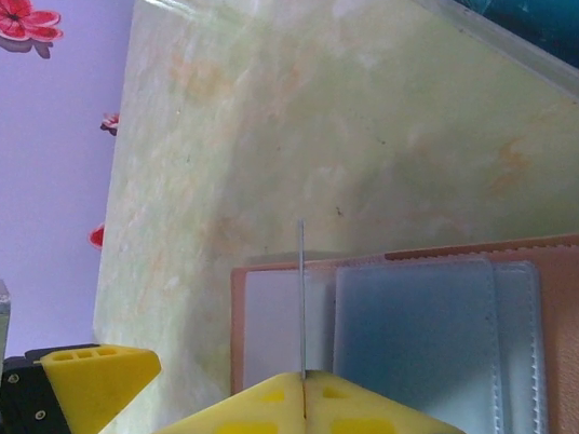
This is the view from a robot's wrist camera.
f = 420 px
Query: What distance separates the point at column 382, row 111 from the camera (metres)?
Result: about 0.145 m
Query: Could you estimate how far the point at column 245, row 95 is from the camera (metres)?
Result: about 0.242 m
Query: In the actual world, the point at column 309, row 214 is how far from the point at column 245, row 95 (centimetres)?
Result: about 10.2 cm
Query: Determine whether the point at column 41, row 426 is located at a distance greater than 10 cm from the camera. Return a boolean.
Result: true
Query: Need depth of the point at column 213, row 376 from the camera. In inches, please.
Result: about 8.9 in
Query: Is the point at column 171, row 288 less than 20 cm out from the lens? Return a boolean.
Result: false
